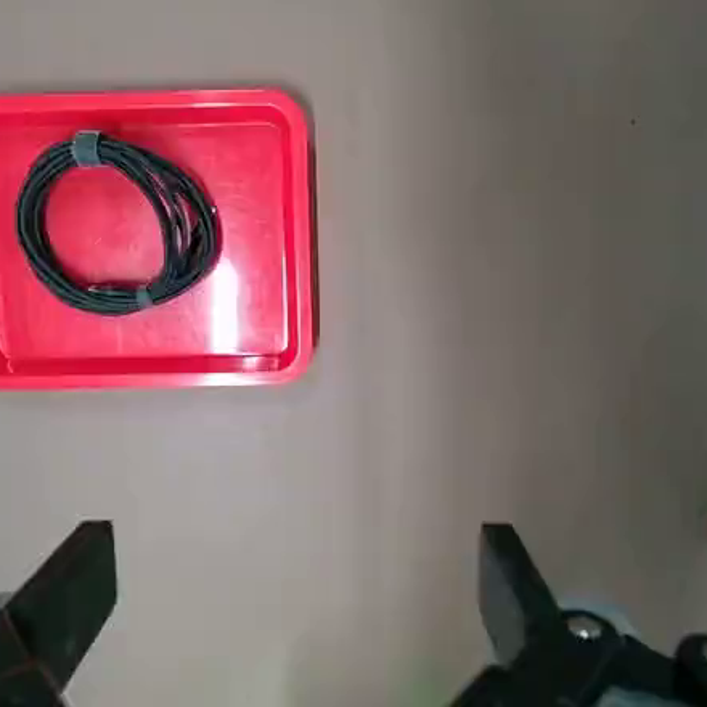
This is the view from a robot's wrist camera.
<question>distance left right from fingers to the red tray at [267, 241] (cm)?</question>
<answer>left: 6 centimetres</answer>
<question>What vertical offset, in the gripper frame, lies between the red tray at [267, 241] and the gripper's approach axis (cm)?</question>
<answer>up: 8 centimetres</answer>
<question>How much farther forward along the tool axis is the red tray at [267, 241] than the fingertips (cm)?</question>
<answer>44 centimetres</answer>
